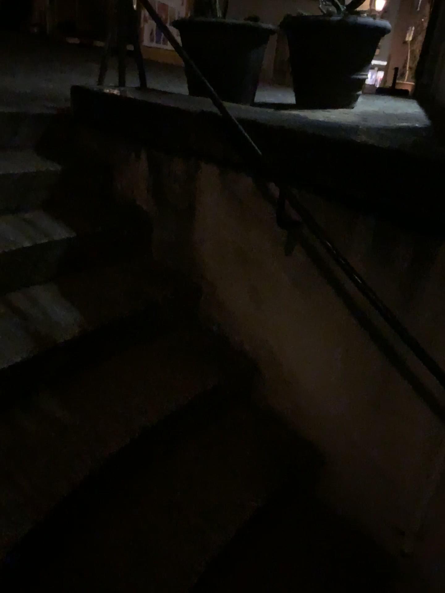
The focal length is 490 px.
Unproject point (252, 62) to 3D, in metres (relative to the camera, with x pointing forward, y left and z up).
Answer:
(2.34, -0.15, 1.08)

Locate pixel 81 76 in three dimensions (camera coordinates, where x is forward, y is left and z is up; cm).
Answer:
(412, 117, 178)

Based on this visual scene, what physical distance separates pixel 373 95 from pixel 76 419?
299 centimetres

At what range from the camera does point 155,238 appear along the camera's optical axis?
6.80 ft

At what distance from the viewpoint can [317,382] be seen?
5.24 ft

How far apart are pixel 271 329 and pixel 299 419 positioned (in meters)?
0.33

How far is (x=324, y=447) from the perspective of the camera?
5.38 feet

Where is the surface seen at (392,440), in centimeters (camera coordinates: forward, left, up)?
(144, -50, -44)

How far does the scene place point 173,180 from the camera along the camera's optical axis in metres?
1.91

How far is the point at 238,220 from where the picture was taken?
5.54ft

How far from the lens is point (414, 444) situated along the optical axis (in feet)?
4.55

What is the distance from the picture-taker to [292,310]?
160 cm

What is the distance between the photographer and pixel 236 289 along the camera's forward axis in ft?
5.82

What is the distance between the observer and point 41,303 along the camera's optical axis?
1.63m
